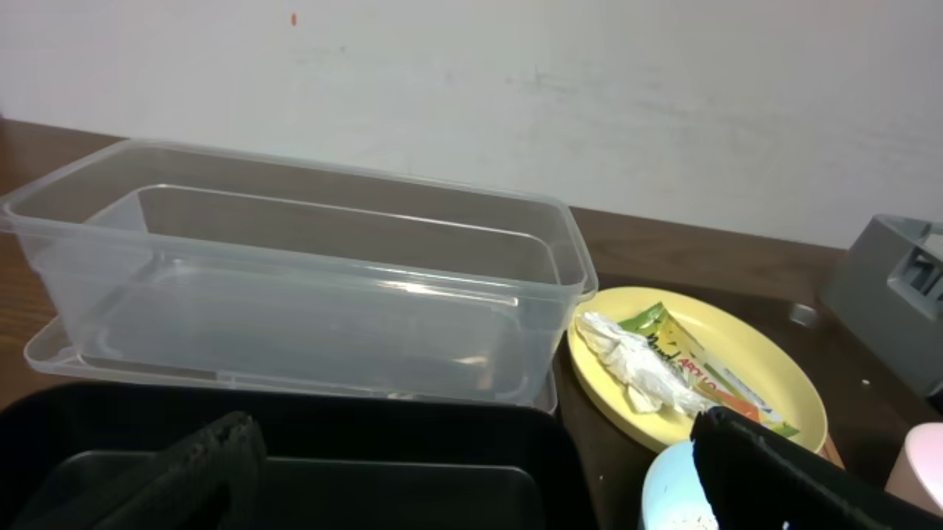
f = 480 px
the black tray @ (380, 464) left-right relation to gripper - Left.
measured fingertip distance to the plate @ (747, 352) - 37.3 cm.
the white tissue lateral side vs the fingertips - Right.
